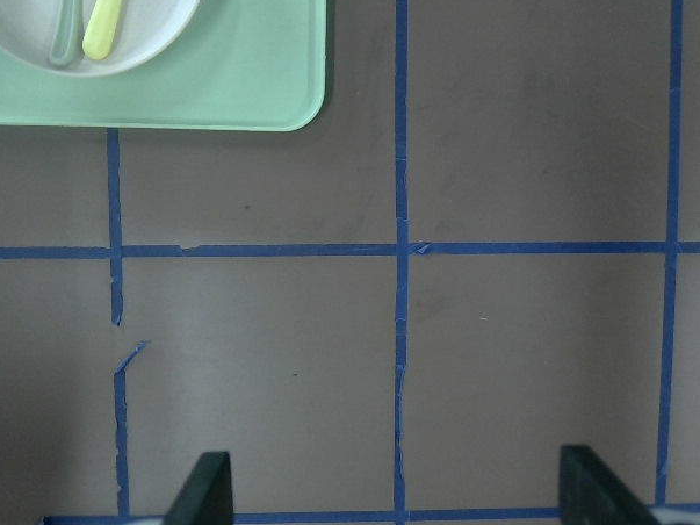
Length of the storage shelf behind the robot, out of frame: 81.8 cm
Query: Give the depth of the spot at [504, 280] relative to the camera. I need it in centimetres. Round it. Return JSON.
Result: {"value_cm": 47}
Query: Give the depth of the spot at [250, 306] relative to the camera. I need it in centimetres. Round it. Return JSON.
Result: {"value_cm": 46}
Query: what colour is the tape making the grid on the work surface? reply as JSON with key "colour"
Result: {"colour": "blue"}
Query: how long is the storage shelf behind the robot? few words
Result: 81.8 cm long
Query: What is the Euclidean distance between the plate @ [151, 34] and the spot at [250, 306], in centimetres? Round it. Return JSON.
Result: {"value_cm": 24}
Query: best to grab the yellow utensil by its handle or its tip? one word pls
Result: Handle
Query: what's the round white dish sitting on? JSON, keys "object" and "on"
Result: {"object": "round white dish", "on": "green tray"}
